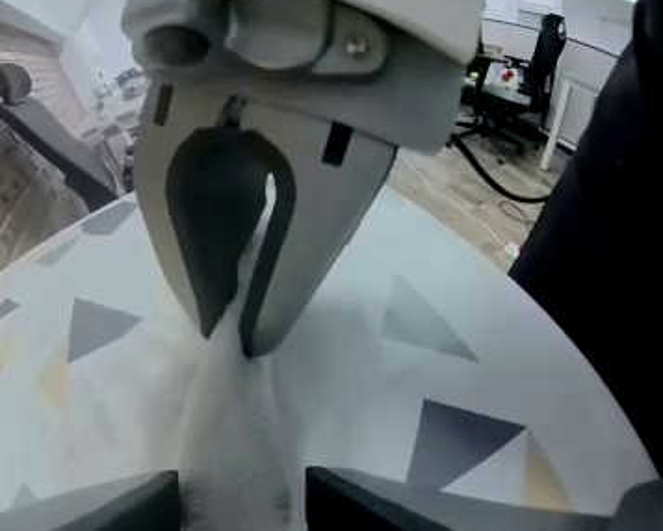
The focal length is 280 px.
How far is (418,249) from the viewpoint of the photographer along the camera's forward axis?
0.740ft

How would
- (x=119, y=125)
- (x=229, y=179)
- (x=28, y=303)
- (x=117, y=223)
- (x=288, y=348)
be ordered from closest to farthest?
(x=229, y=179) < (x=288, y=348) < (x=28, y=303) < (x=117, y=223) < (x=119, y=125)

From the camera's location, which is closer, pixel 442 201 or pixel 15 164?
pixel 15 164

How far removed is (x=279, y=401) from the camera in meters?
0.134

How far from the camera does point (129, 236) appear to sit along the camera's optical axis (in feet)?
0.840

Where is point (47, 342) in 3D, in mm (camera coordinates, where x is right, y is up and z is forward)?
(-242, -55, 155)

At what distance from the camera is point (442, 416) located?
0.435 ft

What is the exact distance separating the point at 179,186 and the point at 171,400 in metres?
0.119

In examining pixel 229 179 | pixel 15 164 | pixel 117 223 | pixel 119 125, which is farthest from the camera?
pixel 119 125

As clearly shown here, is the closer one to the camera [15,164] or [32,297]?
[32,297]

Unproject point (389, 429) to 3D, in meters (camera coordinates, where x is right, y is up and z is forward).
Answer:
(0.032, -0.079, 0.126)

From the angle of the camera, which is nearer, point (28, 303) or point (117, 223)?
point (28, 303)

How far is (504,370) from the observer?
15.3 centimetres

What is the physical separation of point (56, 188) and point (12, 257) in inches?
21.31

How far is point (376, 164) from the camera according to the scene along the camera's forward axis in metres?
0.086

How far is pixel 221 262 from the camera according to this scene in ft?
0.416

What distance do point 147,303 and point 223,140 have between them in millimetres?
154

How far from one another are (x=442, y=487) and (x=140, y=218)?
36.3 cm

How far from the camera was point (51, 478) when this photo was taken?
0.263 feet

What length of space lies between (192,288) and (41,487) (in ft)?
0.559

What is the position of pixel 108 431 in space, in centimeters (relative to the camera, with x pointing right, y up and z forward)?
(-12.9, -9.6, 11.0)

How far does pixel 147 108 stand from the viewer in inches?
3.62

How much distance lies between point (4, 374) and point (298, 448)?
277 mm
